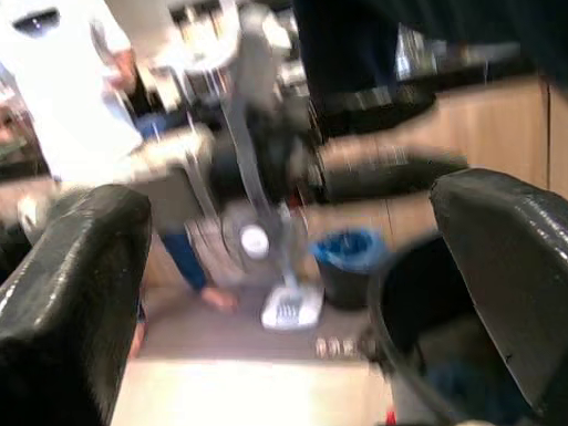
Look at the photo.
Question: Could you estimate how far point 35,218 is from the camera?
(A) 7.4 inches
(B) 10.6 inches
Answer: (B)

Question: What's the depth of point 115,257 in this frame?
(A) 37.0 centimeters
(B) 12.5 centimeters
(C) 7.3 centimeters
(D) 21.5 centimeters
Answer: (C)

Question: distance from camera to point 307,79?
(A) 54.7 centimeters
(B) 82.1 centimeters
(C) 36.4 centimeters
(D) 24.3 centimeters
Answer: (A)

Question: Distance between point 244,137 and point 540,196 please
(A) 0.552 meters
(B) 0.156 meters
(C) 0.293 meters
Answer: (B)

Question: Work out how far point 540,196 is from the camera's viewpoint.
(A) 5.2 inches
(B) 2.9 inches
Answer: (B)

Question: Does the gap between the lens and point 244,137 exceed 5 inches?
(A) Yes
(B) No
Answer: (A)

